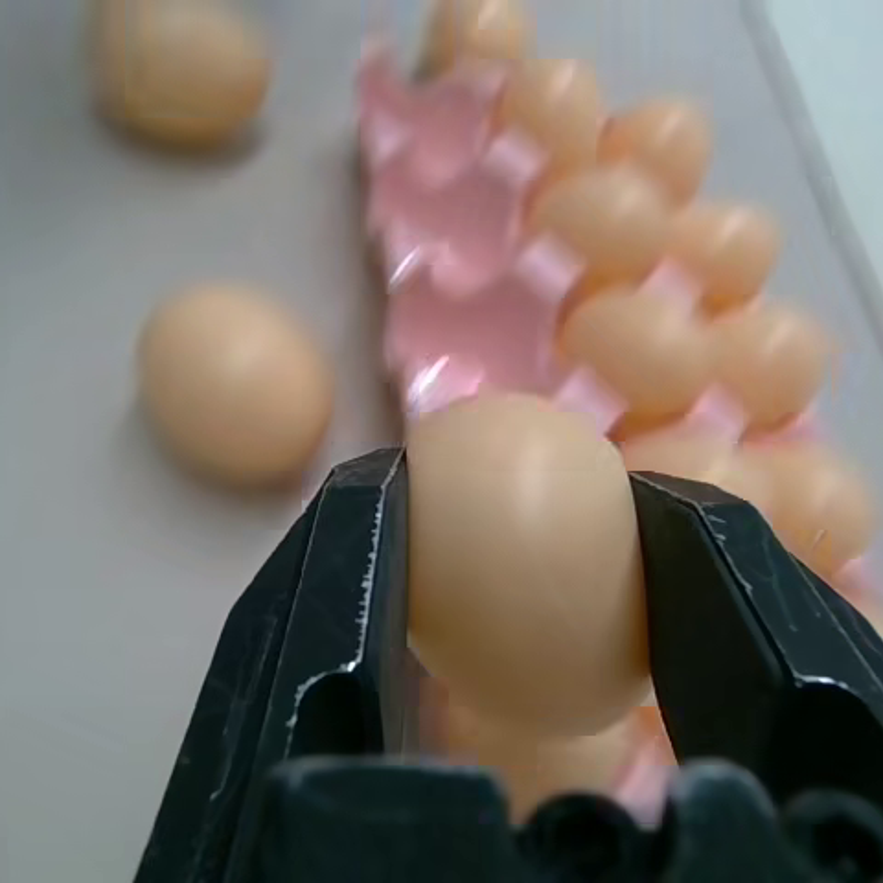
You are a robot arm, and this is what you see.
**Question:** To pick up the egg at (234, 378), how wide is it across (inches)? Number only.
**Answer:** 1.9

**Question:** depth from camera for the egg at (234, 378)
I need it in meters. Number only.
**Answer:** 0.161

